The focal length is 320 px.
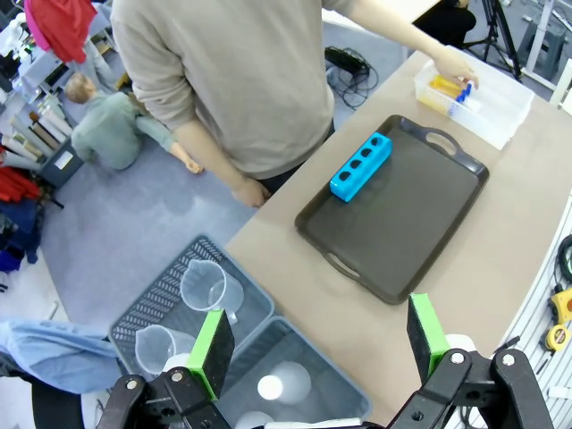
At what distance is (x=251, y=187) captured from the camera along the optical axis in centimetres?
88.4

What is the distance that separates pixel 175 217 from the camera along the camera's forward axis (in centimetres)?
193.4

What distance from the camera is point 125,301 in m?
1.765

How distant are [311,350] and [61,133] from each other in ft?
8.623

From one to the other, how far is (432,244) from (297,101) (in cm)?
42.7

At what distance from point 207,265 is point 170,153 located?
166.9 centimetres

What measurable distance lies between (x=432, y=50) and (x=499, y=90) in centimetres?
26.6

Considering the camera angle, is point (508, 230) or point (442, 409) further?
point (508, 230)

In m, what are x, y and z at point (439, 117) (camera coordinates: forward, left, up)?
(0.756, -0.389, 0.266)

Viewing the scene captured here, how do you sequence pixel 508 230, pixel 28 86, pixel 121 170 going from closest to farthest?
pixel 508 230 < pixel 121 170 < pixel 28 86

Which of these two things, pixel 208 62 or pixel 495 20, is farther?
pixel 495 20

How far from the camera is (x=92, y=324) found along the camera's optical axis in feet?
5.722

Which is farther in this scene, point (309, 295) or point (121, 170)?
point (121, 170)

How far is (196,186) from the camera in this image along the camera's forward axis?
200.0 centimetres

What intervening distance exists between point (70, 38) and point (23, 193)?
1.249 metres

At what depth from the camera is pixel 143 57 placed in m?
0.489

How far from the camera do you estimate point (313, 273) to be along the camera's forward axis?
0.668 meters

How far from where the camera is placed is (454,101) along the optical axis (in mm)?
682

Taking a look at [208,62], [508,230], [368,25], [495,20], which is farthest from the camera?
[495,20]

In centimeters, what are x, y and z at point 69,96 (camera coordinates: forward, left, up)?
(161.8, 139.4, 78.4)

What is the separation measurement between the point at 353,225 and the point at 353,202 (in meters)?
0.055

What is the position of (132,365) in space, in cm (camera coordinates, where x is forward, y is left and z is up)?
(54.1, 30.6, -28.4)

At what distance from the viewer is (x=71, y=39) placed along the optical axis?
1659 millimetres
